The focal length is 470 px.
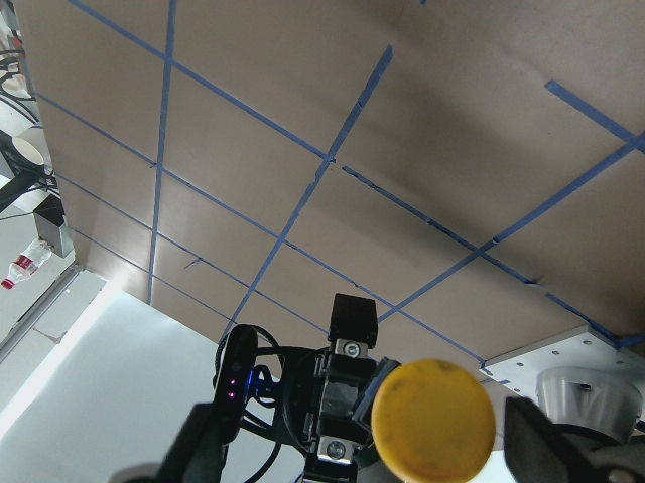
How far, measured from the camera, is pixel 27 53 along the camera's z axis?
70.4cm

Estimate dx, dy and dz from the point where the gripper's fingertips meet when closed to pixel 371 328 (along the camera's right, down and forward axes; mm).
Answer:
(16, -7, 114)

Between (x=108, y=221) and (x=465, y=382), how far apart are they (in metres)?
1.057

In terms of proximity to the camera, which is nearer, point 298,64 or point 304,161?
point 298,64

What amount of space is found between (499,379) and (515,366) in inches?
2.81

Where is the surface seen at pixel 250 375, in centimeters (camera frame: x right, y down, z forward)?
(-5.6, 10.2, 35.4)

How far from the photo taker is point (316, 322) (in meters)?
1.010

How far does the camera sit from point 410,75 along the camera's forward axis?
1.562 ft

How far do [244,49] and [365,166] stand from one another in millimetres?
200

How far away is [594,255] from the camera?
1.821ft

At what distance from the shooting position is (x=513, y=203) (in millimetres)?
547

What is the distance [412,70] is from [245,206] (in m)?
0.399

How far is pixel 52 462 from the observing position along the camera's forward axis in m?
1.912

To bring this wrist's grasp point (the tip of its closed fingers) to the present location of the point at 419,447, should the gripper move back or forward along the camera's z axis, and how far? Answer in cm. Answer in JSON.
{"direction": "back", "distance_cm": 2.7}

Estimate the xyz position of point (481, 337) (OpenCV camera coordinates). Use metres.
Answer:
(0.265, 0.163, 0.793)

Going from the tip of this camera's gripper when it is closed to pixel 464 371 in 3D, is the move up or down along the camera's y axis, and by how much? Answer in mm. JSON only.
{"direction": "up", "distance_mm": 18}

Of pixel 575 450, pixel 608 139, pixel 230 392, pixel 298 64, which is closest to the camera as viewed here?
pixel 575 450

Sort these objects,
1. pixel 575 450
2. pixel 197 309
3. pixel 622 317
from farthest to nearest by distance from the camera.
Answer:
pixel 197 309 → pixel 622 317 → pixel 575 450

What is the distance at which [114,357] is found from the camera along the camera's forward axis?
2.074m

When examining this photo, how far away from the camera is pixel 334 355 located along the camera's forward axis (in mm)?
265

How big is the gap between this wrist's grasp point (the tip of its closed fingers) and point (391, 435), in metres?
0.025

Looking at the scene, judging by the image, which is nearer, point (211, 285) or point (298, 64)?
point (298, 64)

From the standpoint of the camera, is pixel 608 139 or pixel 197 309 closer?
pixel 608 139

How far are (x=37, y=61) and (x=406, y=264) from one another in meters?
0.642

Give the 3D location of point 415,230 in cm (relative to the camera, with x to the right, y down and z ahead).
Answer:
(12.7, -1.5, 65.3)

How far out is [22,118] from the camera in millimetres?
1206

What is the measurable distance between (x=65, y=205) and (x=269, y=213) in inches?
23.58
